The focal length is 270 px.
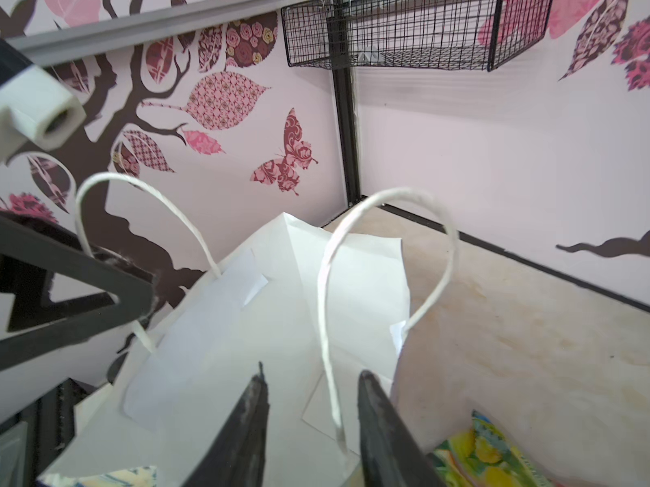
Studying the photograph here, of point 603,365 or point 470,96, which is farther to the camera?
point 470,96

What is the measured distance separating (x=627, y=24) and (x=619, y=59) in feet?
0.115

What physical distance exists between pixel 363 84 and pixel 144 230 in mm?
548

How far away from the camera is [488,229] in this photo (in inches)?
22.61

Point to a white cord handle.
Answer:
(396, 194)

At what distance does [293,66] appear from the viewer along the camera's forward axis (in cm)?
51.1

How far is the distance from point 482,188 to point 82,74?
0.679 m

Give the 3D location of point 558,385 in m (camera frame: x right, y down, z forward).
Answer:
(0.291, 0.166, 0.367)

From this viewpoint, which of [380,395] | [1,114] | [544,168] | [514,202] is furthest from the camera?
[514,202]

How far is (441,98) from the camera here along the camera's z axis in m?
0.520

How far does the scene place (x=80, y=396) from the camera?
0.473 meters

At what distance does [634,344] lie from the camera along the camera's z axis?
0.390m

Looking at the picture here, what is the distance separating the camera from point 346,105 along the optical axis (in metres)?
0.644

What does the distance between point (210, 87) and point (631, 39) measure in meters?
0.584

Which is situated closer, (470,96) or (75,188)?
(75,188)

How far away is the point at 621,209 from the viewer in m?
0.422

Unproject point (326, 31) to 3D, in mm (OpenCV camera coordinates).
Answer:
(3, -419, 557)

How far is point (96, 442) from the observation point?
5.94 inches
